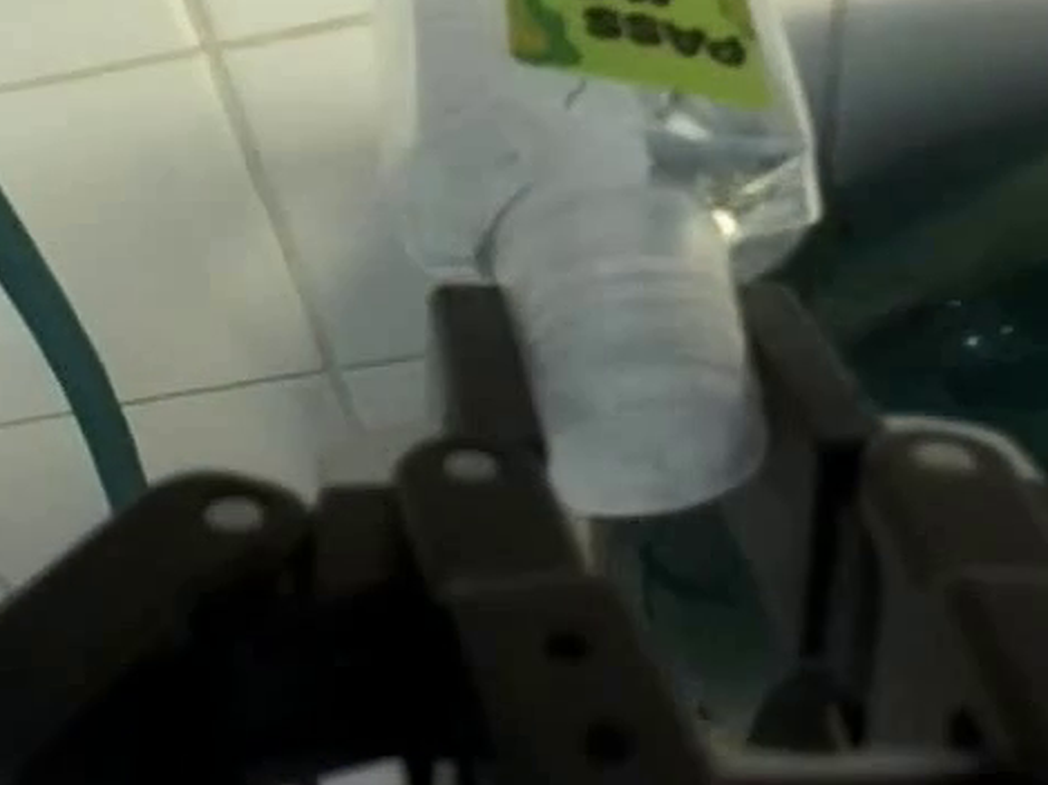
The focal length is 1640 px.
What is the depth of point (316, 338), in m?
0.362
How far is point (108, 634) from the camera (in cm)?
10.6
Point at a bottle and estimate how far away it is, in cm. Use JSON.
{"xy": [599, 135], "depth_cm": 16.6}
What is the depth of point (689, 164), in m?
0.167
